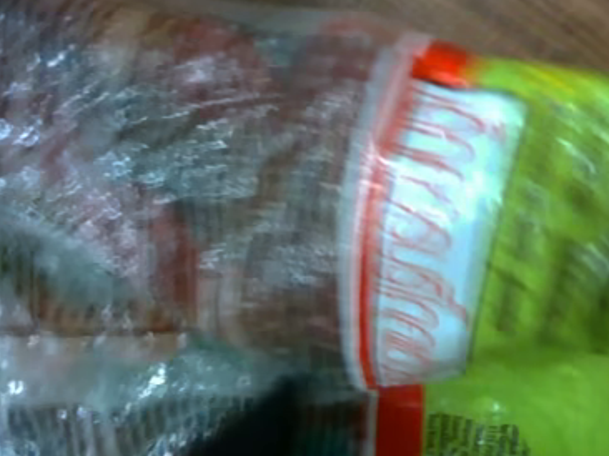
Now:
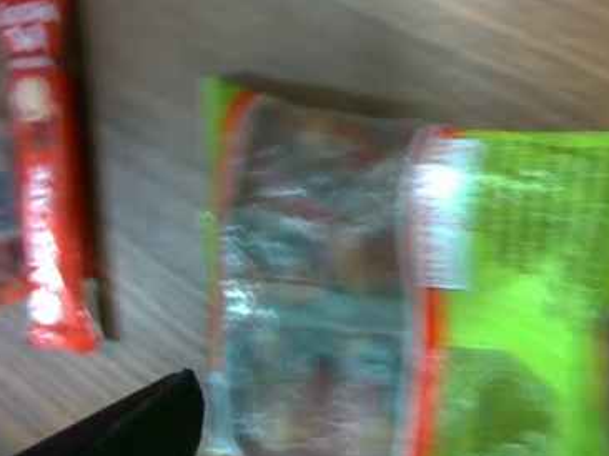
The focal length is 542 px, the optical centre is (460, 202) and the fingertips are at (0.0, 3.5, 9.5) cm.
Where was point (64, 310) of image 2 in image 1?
out of view
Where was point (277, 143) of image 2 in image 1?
[17, 44]
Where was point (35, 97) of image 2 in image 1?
out of view
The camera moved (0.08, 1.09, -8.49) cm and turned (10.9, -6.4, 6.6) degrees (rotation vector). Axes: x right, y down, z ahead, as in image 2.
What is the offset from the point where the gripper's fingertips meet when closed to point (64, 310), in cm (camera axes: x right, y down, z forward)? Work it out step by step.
Same point in image 1: out of view, so can't triangulate
Estimated depth ≈ 21.5 cm
Right of the camera ≈ -16.0 cm
Down from the camera ≈ 4.3 cm
Offset = (right, down, depth) − fingertips = (-16.0, 4.3, 21.5) − (0.0, 3.5, 9.5) = (-16.0, 0.8, 12.0) cm
Between the fingers? no
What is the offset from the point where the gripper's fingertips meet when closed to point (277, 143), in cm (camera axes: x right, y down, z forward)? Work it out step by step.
Same point in image 1: (17, 44)
Lens distortion: small
Corrected for the turn = (17, 44) rotated by (-10.9, 6.4, -6.6) degrees = (112, 202)
Disparity in x = 112 − 277 = -165 px
Pixels from centre = 112 − 460 = -348 px
Depth = (focal length × move right − pixels from centre × move ahead) / disparity = (542 × 0.08 − (-348) × (-8.49)) / (-165) = (43.36 − 2954.52) / (-165) = -2911.16 / (-165) = 17.6 cm
Right of the camera = (x − centre x) × depth / focal length = (277 − 460) × 17.6 / 542 = -5.9 cm
Down from the camera = (y − centre y) × depth / focal length = (143 − 202) × 17.6 / 542 = -1.9 cm
Offset = (right, down, depth) − fingertips = (-5.9, -1.9, 17.6) − (0.0, 3.5, 9.5) = (-5.9, -5.4, 8.1) cm
Between the fingers? no
